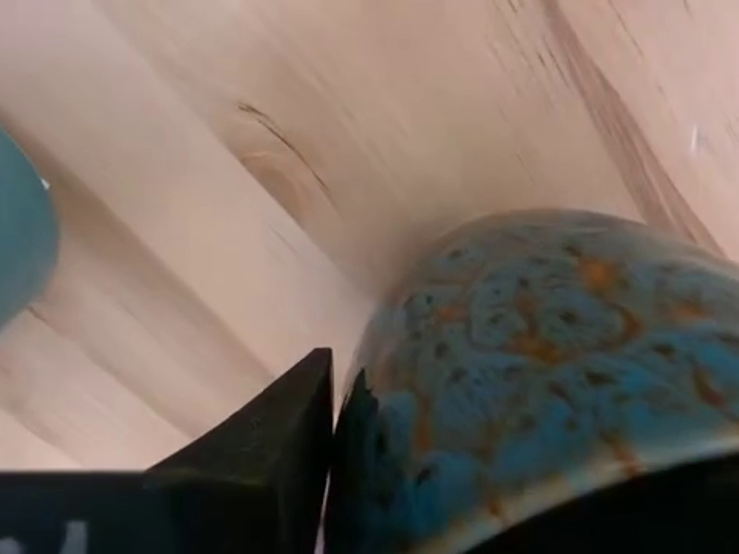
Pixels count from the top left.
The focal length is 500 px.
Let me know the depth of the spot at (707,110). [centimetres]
14.2 centimetres.
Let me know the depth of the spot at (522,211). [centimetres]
15.1 centimetres.
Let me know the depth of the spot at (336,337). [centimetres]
17.0 centimetres.
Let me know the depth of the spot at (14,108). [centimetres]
13.6 centimetres.
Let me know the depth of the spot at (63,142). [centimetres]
14.0 centimetres.
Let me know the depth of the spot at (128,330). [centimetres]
16.7 centimetres.
